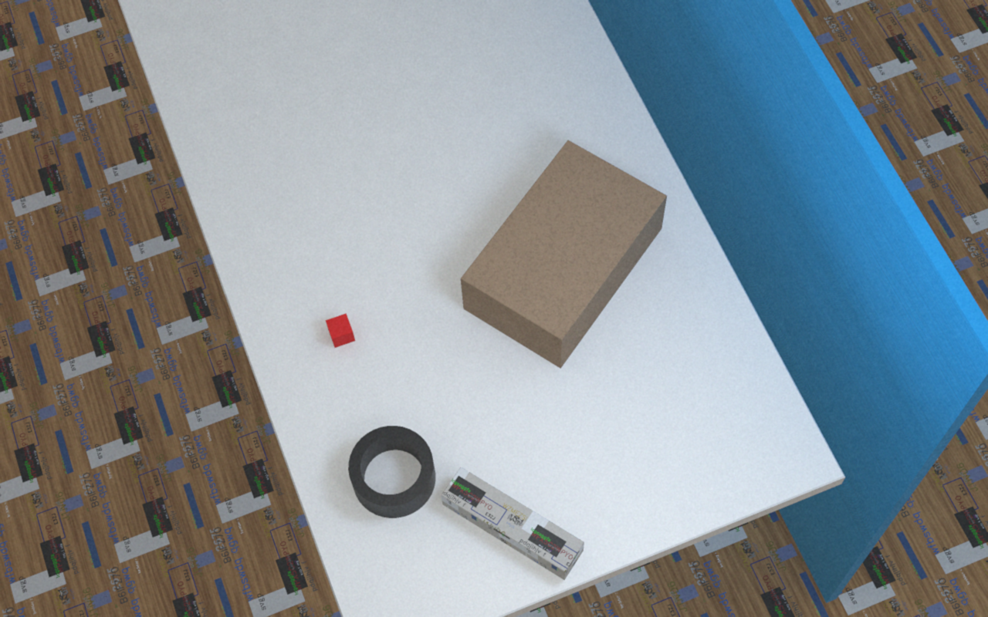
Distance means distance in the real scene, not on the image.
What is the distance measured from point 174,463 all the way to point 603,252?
1152mm

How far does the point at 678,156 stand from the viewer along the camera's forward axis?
2475 mm

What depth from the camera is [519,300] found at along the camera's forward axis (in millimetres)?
1884

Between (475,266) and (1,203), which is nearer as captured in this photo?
(475,266)

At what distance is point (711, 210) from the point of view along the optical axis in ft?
7.90

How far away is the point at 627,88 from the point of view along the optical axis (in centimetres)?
213.1

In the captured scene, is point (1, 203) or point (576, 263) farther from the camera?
point (1, 203)

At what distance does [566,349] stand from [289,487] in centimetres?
95.7

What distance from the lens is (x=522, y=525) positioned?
5.940ft

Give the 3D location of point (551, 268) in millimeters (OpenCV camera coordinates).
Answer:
(74, -51, 1903)

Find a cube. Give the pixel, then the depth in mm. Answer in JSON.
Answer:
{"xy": [340, 330], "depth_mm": 1942}

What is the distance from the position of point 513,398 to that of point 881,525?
63.4cm

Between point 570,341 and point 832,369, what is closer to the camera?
point 570,341

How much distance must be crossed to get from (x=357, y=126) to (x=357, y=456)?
1.716ft

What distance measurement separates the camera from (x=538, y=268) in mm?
1904

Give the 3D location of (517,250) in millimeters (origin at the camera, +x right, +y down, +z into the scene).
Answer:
(31, -76, 1916)

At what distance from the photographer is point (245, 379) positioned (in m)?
2.79

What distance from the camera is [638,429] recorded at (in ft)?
6.24
